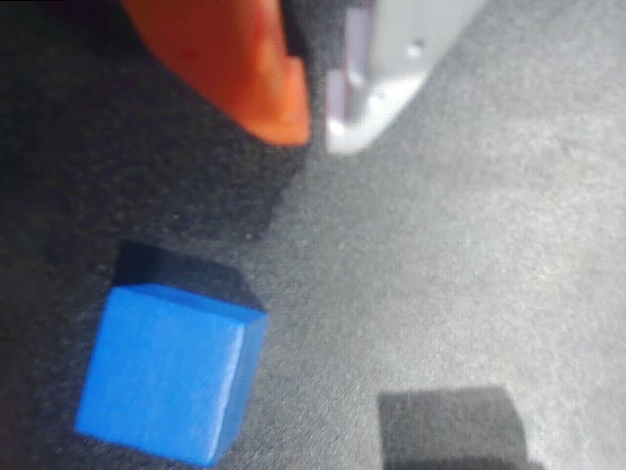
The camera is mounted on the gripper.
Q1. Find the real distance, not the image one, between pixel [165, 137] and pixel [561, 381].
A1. Roughly 0.139 m

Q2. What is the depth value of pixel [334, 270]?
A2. Roughly 0.186 m

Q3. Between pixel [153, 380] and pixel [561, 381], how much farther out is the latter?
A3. Roughly 0.031 m

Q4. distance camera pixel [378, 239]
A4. Roughly 0.186 m

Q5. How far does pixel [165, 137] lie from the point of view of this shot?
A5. Roughly 0.186 m

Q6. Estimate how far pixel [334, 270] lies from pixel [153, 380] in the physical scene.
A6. Roughly 0.059 m

